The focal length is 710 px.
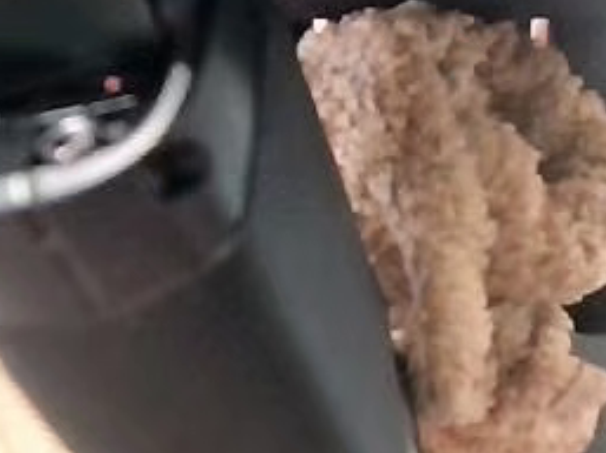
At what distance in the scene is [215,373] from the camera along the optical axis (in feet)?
0.235

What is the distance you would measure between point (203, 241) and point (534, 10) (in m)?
0.045

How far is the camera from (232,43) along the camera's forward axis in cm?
6.3

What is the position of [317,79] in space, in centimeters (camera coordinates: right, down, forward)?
(0.2, -1.8, 8.6)

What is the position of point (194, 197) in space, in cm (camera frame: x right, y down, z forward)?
(-0.9, -0.2, 6.0)

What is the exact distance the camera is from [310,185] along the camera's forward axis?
0.239 ft

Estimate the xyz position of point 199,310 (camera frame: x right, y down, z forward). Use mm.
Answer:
(-9, 8, 67)

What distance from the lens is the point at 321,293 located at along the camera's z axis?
0.243ft

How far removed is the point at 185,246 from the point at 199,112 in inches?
0.45

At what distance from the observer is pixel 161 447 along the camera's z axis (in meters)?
0.077

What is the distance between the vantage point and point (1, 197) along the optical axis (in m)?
0.059

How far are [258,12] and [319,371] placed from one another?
1.43 inches

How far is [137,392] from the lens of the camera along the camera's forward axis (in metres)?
0.072

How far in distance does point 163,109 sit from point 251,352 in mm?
25

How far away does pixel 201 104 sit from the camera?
0.059 meters

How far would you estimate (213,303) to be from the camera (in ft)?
0.217
